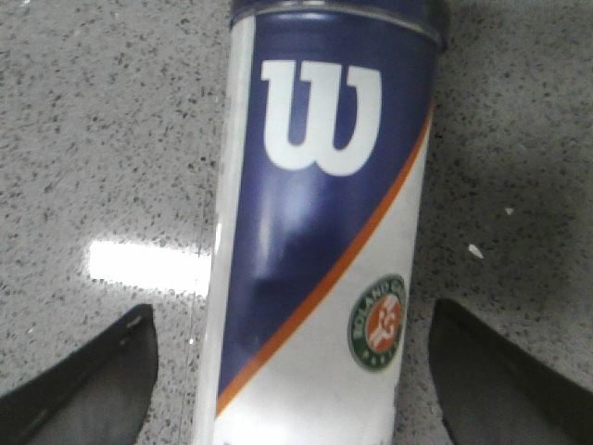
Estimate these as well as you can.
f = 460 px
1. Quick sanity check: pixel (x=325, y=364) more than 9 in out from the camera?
No.
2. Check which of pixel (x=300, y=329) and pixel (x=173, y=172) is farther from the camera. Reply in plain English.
It would be pixel (x=173, y=172).
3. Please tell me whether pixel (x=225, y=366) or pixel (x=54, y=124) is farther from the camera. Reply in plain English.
Pixel (x=54, y=124) lies farther out.
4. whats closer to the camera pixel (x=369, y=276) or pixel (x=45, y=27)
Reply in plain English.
Looks like pixel (x=369, y=276).
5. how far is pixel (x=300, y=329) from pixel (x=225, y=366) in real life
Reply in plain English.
It comes to 1.0 in.
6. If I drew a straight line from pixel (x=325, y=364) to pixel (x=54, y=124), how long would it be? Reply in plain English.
That's roughly 6.7 in.
